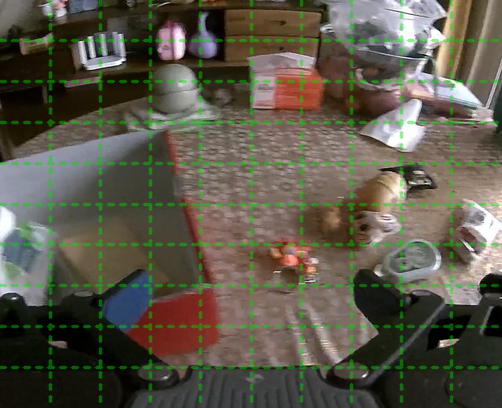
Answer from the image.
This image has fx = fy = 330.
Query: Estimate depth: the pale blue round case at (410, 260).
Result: 34.6 cm
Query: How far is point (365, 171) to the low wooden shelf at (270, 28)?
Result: 135.3 cm
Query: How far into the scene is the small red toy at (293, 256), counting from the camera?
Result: 35.3 cm
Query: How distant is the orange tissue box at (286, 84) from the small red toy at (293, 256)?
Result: 35.1 cm
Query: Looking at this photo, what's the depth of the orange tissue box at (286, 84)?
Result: 57.5 cm
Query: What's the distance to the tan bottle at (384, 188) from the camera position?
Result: 38.6 cm
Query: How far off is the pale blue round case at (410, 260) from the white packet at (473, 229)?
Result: 11.1 cm
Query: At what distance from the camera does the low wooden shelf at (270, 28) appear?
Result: 153.9 cm
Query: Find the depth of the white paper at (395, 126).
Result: 55.2 cm
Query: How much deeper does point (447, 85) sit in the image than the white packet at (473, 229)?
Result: 29.9 cm
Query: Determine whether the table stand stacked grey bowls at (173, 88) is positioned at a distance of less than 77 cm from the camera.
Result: yes
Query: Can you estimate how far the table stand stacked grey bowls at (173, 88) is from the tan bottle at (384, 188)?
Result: 37.5 cm
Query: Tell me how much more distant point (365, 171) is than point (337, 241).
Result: 10.0 cm
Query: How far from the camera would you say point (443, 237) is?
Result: 39.0 cm
